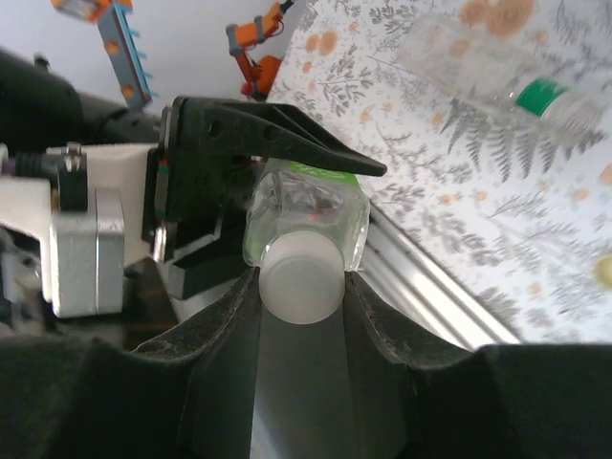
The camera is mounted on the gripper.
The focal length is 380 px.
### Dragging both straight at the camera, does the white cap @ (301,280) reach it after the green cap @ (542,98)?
no

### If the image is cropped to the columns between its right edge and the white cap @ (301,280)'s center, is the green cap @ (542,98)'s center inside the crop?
yes

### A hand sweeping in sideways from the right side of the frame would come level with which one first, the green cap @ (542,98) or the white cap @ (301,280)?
the green cap

